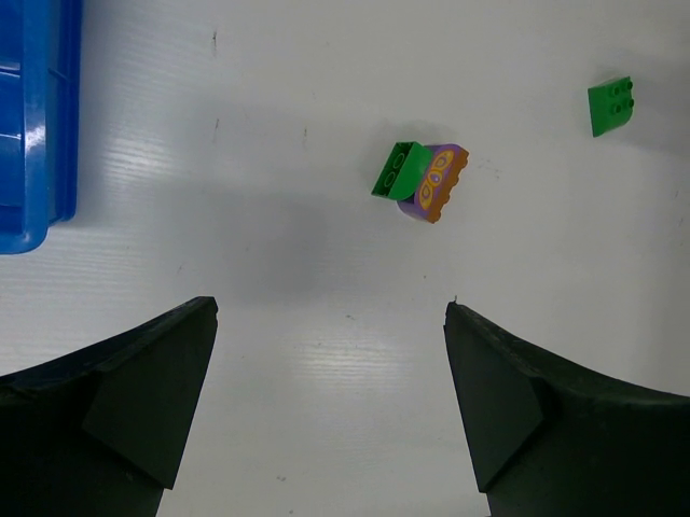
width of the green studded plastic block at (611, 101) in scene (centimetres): 4.2
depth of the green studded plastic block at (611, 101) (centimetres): 39.1
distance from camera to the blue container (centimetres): 18.5
